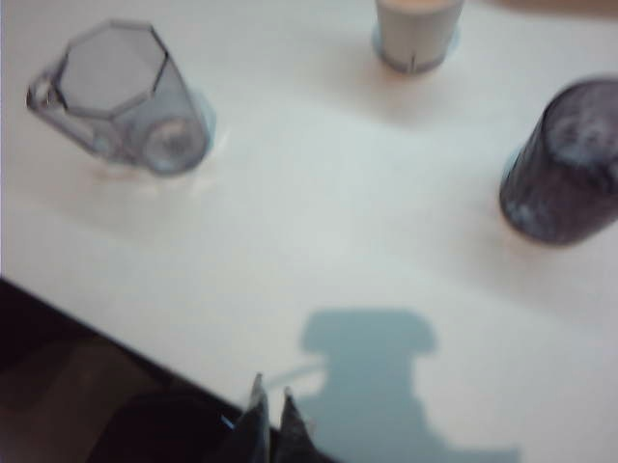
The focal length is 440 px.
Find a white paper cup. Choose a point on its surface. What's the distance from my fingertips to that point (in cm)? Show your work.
Where the fingertips would meet: at (273, 400), depth ≈ 9.6 cm
White paper cup: at (417, 28), depth ≈ 31.4 cm
Ahead = object depth - fingertip depth = 31.4 - 9.6 = 21.8 cm
Right of the fingertips ≈ 8.2 cm
Down from the fingertips ≈ -18.1 cm
Distance = √(ahead² + right² + down²) = √(21.8² + 8.2² + (-18.1)²) = 29.5 cm
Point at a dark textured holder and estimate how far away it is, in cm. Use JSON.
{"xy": [558, 192], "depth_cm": 24.7}
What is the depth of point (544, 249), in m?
0.31
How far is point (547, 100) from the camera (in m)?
0.35
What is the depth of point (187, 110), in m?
0.32
